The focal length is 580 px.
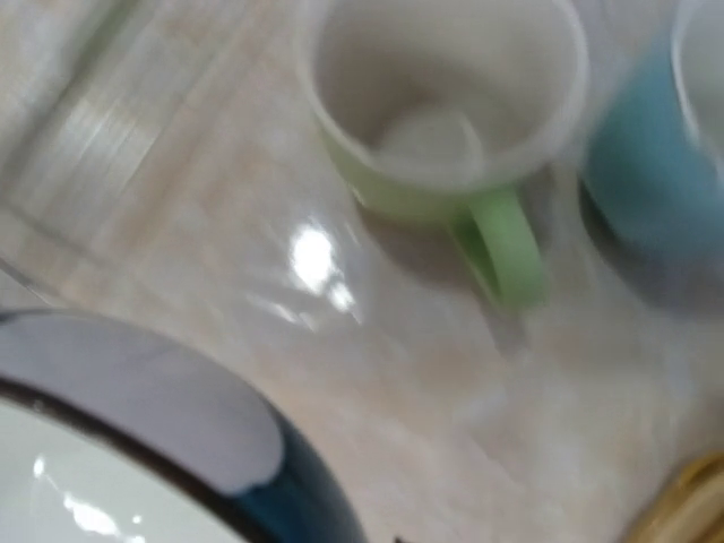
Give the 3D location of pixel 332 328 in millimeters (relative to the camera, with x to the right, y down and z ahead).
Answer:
(-10, 24, 241)

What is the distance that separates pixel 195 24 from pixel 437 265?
16.8cm

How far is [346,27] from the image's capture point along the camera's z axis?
175 millimetres

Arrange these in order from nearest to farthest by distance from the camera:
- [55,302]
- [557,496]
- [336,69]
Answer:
[336,69]
[557,496]
[55,302]

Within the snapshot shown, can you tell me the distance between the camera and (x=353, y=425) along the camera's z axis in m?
0.234

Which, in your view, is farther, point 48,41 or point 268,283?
point 48,41

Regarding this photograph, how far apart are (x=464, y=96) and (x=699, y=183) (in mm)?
128

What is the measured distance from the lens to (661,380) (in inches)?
9.03

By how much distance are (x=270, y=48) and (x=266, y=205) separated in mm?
78

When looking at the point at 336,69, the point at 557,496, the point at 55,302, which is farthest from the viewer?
the point at 55,302

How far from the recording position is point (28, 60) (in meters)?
0.271

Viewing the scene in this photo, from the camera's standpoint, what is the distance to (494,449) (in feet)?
0.753

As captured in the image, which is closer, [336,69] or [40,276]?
[336,69]

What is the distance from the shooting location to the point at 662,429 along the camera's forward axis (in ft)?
0.742

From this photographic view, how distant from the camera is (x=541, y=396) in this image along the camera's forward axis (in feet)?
0.760

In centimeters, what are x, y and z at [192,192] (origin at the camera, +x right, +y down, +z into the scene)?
(-7.4, -3.6, 25.3)

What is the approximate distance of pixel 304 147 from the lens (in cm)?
25.4

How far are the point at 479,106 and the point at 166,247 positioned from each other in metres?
0.153

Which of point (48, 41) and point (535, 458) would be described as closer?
point (535, 458)

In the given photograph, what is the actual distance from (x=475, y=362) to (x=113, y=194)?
0.590 ft

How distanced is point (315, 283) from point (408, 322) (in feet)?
0.141

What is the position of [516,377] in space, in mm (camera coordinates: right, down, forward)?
(67, 44, 233)

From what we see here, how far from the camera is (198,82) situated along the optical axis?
10.32 inches
